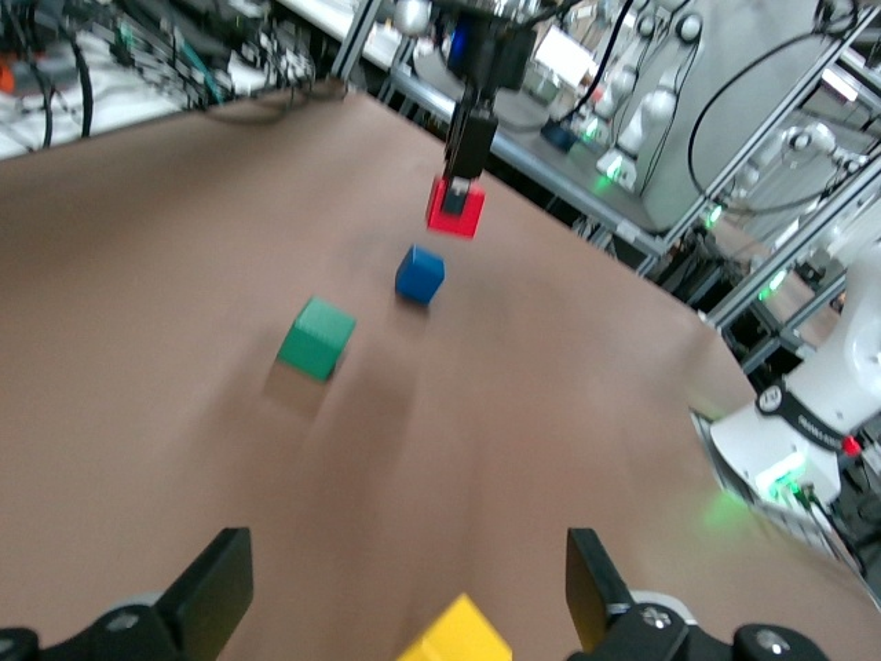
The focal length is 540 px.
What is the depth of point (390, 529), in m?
0.43
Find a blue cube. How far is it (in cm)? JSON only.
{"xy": [419, 274], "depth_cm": 70.1}
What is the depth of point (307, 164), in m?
0.88
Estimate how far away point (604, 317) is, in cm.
109.4
